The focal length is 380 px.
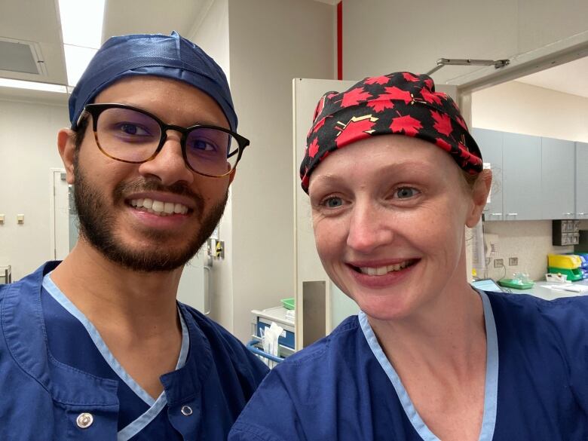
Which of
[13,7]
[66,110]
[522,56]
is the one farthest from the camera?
[66,110]

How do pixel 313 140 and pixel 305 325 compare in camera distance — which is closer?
pixel 313 140

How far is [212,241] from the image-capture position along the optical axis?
3186mm

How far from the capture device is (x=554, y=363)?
0.76 metres

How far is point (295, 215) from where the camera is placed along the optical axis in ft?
6.70

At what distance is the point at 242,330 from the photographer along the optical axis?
285 cm

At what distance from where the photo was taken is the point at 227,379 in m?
1.06

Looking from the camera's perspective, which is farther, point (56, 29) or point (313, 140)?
point (56, 29)

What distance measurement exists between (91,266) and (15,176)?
5706 millimetres

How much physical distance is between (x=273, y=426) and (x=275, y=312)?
2.01m

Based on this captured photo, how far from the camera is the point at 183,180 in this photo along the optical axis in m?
0.92

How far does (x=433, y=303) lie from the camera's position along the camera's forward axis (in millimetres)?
758

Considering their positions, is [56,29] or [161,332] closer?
[161,332]

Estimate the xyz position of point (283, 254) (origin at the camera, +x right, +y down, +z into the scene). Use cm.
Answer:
(-9, 27, 299)

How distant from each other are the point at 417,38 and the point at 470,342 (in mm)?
2163

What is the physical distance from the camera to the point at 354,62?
303cm

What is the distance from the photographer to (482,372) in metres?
0.79

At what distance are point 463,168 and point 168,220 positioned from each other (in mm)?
667

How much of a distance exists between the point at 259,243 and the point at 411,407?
2.22m

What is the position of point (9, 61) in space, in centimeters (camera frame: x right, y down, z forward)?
(-283, -158, 379)

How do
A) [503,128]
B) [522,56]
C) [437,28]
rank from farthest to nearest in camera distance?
[503,128]
[437,28]
[522,56]

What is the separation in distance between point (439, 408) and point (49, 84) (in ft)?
18.0

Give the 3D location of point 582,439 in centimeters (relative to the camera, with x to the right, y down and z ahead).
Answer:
(54, 41, 71)
